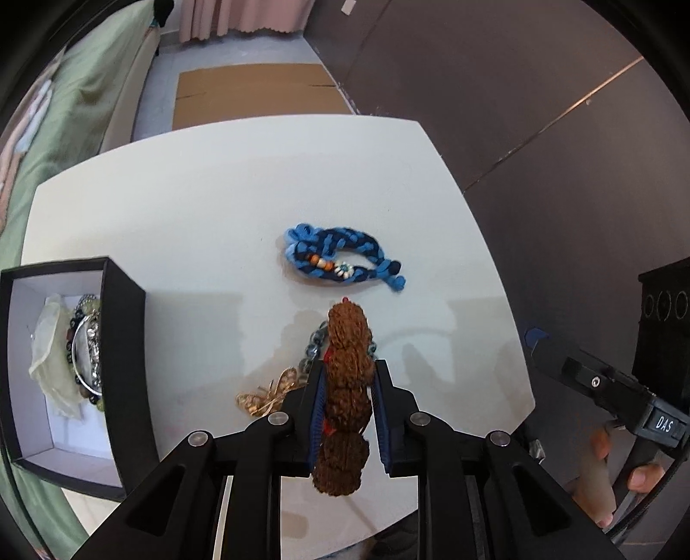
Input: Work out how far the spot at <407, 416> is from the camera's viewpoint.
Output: 80 mm.
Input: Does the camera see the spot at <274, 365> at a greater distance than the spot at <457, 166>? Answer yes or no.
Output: No.
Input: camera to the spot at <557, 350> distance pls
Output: 99 mm.
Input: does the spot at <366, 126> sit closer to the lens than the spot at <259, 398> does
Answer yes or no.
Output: No.
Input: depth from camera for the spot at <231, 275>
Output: 161 mm.
